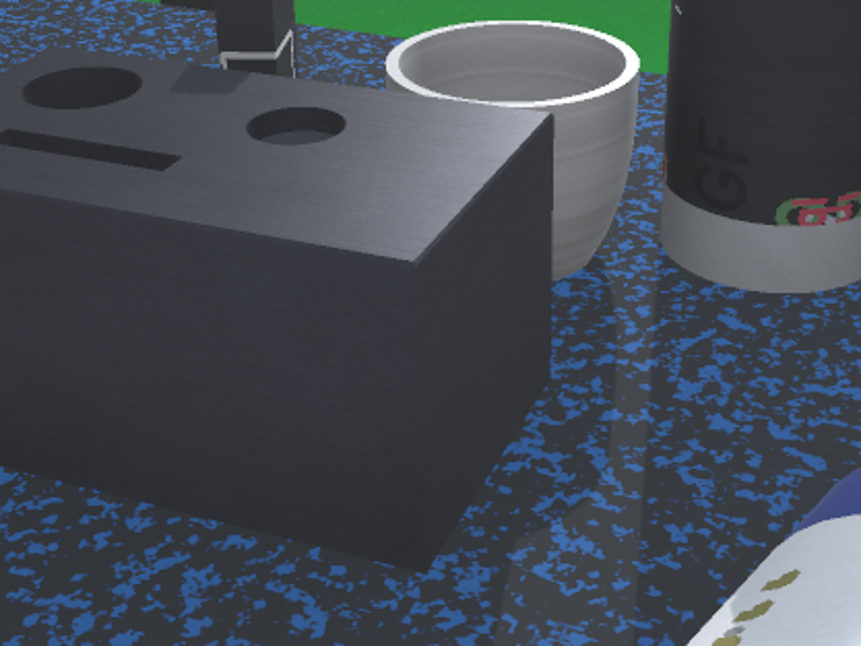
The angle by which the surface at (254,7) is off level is 90°.
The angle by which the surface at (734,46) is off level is 90°.
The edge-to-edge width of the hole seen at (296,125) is 1.6 centimetres.
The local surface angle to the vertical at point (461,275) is 0°.
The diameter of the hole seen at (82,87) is 2.1 centimetres.
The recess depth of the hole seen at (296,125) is 0.4 centimetres.
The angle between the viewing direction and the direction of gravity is 60°.
